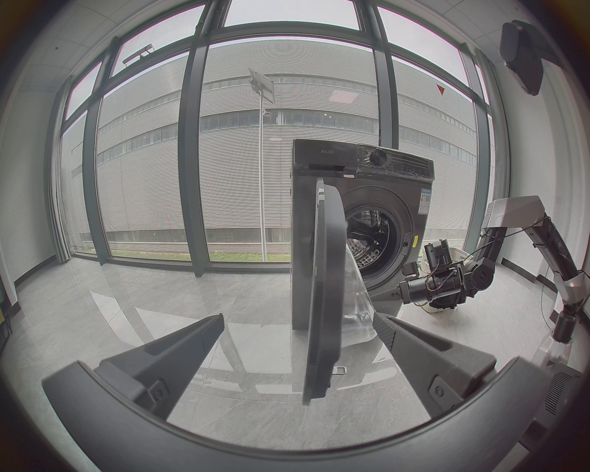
Prompt: Estimate the distance from the camera to the machine at (380, 203). Roughly is fine.
Response: Approximately 53 centimetres.

Prompt: The surface at (172, 149) is how far from the camera? Roughly is fine.
Response: Approximately 98 centimetres.

Prompt: Say the depth of the surface at (280, 323). Roughly is fine.
Response: I'd estimate 76 centimetres.

Prompt: How far is the surface at (154, 277) away from the machine at (380, 203)? Roughly is fine.
Response: That's roughly 167 centimetres.

Prompt: Can you tell how far the surface at (362, 131) is from the camera? Roughly is fine.
Response: It's about 101 centimetres away.

Prompt: The surface at (237, 122) or the surface at (178, 276), which one's closer?
Response: The surface at (237, 122) is nearer.

Prompt: Length of the straight line joining the surface at (172, 149) and the surface at (178, 276)? Roughly is fine.
Response: The distance is about 104 centimetres.

Prompt: Which has more distance from the camera: the surface at (278, 101) or the surface at (154, 277)?
Response: The surface at (154, 277), by depth.

